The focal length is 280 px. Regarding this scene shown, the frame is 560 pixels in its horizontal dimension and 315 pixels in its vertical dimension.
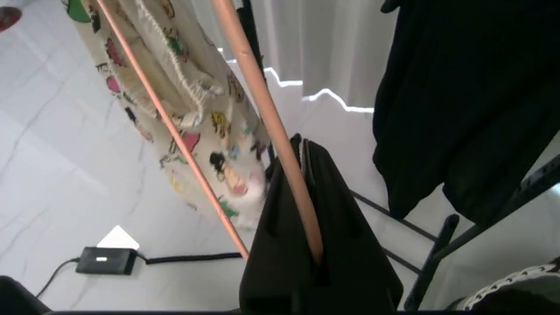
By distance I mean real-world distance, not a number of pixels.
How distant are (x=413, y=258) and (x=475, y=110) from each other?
824 millimetres

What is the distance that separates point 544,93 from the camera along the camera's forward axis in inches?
10.92

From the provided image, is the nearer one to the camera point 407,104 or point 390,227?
point 407,104

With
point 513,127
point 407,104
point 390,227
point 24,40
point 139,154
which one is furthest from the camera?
point 24,40

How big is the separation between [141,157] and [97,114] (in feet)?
1.43

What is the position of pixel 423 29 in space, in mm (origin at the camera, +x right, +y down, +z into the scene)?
(267, -232, 511)

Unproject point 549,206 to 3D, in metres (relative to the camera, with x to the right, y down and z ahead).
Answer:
(1.040, 0.193, 1.059)

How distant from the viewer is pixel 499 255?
3.260ft

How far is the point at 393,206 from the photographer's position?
75.8 centimetres

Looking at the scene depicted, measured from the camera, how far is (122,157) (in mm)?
1376

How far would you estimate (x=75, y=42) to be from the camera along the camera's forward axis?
6.266 ft

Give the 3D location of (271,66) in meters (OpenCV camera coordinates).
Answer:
(-0.034, -0.522, 1.631)

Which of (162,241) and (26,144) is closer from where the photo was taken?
(162,241)

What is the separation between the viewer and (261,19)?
4.846ft

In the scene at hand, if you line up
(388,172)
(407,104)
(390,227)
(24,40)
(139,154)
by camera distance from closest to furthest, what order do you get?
1. (407,104)
2. (388,172)
3. (390,227)
4. (139,154)
5. (24,40)

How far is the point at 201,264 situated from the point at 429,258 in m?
0.84

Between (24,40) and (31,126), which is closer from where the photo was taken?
(31,126)

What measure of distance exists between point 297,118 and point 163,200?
73.7cm

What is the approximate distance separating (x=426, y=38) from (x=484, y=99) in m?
0.20

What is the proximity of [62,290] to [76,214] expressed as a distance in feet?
1.01

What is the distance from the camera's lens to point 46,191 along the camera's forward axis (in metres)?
1.31

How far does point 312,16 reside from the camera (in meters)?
1.28

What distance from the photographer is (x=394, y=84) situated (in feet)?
2.19
